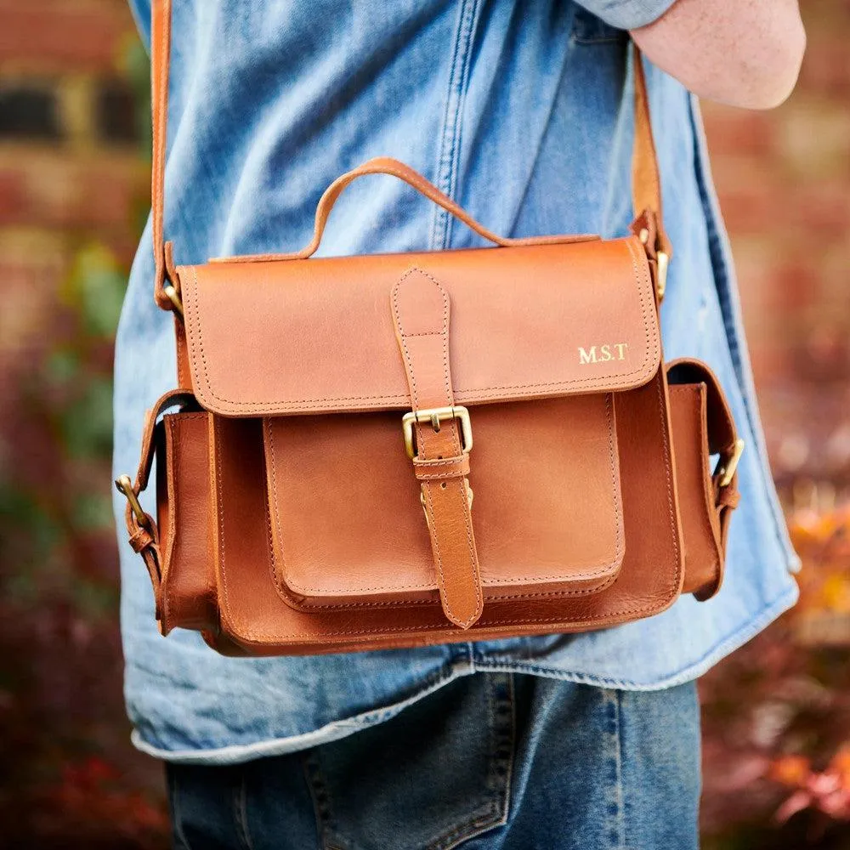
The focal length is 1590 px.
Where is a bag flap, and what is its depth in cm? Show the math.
Position in the image: (358, 342)
Endpoints: (188, 342), (654, 314)
Apparent size = √((654 - 188)² + (342 - 314)²) = 467 px
True size ≈ 27.3 cm
Depth = focal length · true size / apparent size = 1590 · 27.3 / 467 = 92.9 cm
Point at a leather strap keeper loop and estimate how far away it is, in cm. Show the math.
Position in the image: (442, 467)
Endpoints: (414, 471), (468, 465)
Apparent size = √((468 - 414)² + (471 - 465)²) = 54 px
True size ≈ 3.1 cm
Depth = focal length · true size / apparent size = 1590 · 3.1 / 54 = 91.3 cm
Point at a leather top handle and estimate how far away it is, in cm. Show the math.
Position in the image: (411, 180)
Endpoints: (214, 258), (595, 238)
Apparent size = √((595 - 214)² + (258 - 238)²) = 382 px
True size ≈ 22.2 cm
Depth = focal length · true size / apparent size = 1590 · 22.2 / 382 = 92.4 cm
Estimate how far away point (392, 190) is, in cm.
98.2
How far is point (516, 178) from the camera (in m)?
0.981
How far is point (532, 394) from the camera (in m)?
0.924
